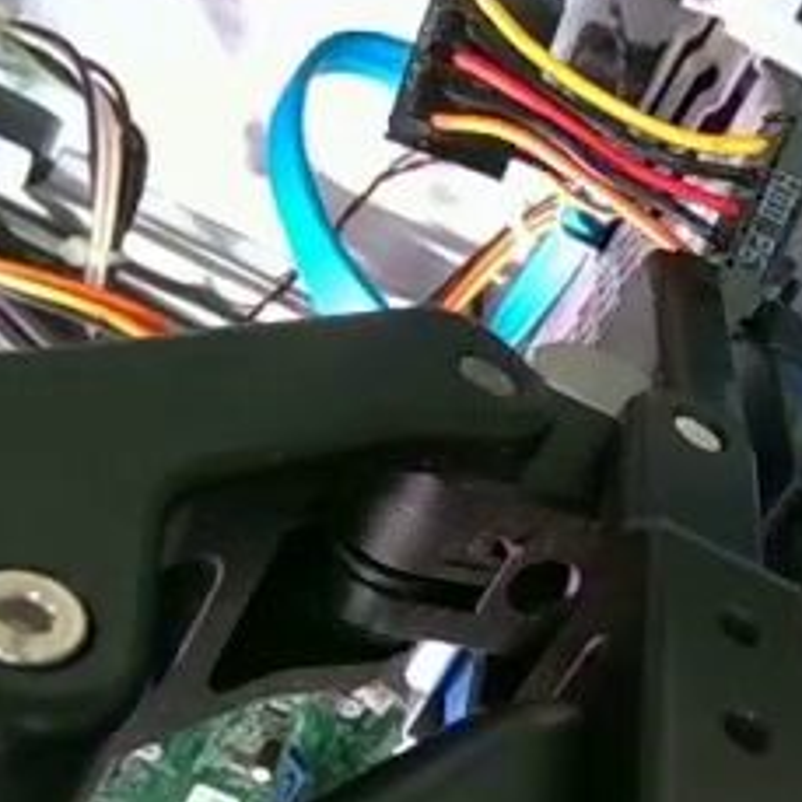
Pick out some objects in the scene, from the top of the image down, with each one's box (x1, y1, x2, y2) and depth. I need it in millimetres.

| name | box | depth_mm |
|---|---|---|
| blue flat cable | [266, 32, 410, 315] | 162 |
| blue flat cable | [490, 228, 595, 350] | 245 |
| orange wire | [438, 231, 518, 312] | 259 |

